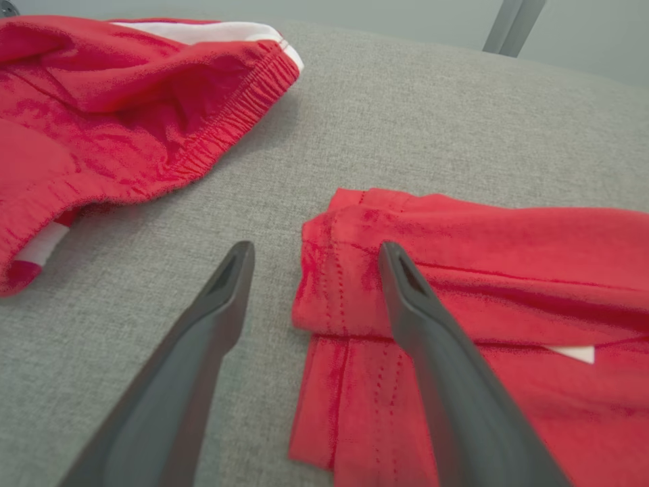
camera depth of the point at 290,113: 0.196 metres
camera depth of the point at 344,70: 0.240 metres
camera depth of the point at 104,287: 0.121 metres
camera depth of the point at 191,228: 0.140 metres
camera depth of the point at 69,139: 0.154 metres
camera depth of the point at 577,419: 0.106 metres
